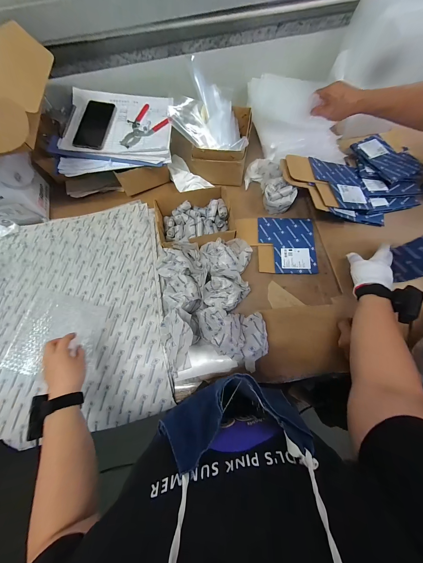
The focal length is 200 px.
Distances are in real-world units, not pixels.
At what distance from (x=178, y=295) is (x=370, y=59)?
2.693ft

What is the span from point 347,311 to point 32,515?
68.4 centimetres

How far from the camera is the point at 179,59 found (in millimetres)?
582

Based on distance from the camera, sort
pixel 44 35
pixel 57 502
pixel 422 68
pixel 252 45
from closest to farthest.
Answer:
1. pixel 57 502
2. pixel 44 35
3. pixel 422 68
4. pixel 252 45

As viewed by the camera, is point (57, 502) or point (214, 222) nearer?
point (57, 502)

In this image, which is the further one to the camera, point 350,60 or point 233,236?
point 350,60

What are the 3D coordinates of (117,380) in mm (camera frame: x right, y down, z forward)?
(-229, 242, 497)

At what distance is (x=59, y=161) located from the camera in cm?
56.4

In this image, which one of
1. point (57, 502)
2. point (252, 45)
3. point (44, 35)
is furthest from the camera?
point (252, 45)

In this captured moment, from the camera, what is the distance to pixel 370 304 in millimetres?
391

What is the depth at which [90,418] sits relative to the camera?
0.486 m

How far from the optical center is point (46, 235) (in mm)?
628

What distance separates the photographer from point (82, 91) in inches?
23.80

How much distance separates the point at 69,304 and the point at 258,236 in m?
0.555

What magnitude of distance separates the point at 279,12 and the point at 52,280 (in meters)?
0.950

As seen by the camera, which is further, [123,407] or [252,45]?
[252,45]

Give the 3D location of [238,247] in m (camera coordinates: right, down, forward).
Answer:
(0.073, -0.094, 0.562)

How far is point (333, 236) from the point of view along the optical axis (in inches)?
23.64

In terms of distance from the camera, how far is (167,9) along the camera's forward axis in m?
0.483

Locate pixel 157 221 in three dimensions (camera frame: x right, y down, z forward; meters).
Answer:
(-0.140, -0.157, 0.534)

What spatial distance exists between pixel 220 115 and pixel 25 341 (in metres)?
0.807

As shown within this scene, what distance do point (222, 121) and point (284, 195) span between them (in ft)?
0.906

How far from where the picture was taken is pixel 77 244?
613 millimetres
